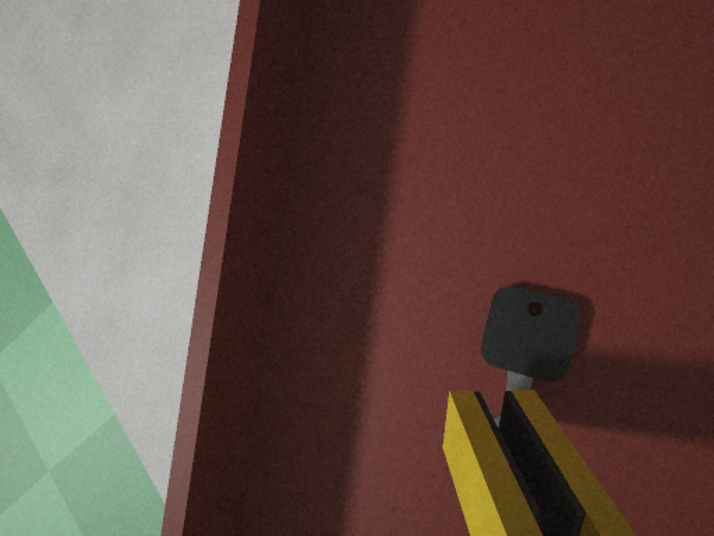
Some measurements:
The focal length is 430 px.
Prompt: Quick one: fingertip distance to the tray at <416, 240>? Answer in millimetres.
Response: roughly 51 mm

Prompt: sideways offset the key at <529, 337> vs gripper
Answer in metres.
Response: right by 0.015 m

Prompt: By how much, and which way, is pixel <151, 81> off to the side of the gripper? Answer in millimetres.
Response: left by 101 mm

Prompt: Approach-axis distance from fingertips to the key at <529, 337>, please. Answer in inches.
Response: roughly 0.6 in

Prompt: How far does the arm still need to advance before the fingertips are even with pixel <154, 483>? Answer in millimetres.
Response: roughly 32 mm

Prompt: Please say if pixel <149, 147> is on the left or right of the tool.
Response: left

